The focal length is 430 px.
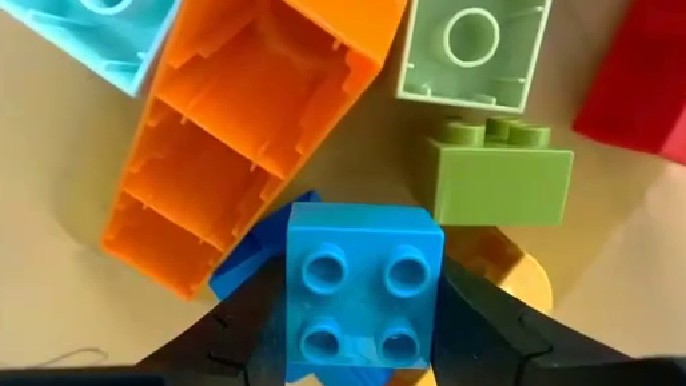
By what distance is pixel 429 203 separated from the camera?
11.5 centimetres

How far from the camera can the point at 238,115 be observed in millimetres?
90

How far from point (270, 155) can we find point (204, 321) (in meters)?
0.04

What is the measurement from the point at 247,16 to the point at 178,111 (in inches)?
1.02

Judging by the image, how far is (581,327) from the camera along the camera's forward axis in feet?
0.51

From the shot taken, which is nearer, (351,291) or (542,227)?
(351,291)

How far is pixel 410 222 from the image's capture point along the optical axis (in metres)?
0.09

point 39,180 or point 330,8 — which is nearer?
point 330,8

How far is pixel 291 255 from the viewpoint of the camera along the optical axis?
0.284 feet

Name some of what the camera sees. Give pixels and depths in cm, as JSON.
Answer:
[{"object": "green studded block", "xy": [499, 170], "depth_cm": 10.7}]

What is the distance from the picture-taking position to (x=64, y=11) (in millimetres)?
87

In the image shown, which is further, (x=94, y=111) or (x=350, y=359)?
(x=94, y=111)

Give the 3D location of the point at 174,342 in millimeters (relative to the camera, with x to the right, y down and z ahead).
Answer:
(-25, 22, 62)

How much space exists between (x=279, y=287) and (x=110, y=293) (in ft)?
0.31

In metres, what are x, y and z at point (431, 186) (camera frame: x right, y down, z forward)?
(0.022, -0.002, 0.112)

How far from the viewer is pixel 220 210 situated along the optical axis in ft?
0.35

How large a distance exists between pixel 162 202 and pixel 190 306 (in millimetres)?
61

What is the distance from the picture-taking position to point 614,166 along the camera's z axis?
0.14m
